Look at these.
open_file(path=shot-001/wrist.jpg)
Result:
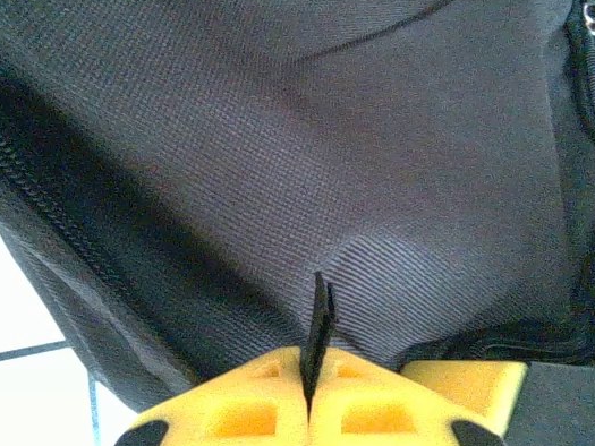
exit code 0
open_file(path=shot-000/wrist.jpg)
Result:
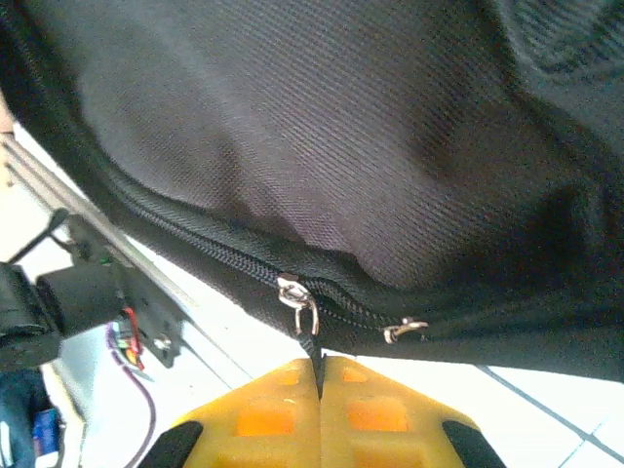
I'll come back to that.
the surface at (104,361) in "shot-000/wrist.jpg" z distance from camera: 48.6 centimeters.
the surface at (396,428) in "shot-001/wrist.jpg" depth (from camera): 7.3 centimeters.
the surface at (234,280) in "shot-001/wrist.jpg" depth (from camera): 11.9 centimeters.
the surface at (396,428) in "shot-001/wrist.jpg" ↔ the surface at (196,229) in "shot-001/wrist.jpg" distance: 6.8 centimeters.
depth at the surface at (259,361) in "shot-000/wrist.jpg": 27.6 centimeters.
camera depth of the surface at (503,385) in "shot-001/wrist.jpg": 11.9 centimeters.
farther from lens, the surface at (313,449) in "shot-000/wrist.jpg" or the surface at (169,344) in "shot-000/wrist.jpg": The surface at (169,344) in "shot-000/wrist.jpg".
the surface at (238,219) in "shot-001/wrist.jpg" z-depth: 12.1 centimeters.
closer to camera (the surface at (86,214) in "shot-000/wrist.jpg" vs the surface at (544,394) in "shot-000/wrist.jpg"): The surface at (544,394) in "shot-000/wrist.jpg".
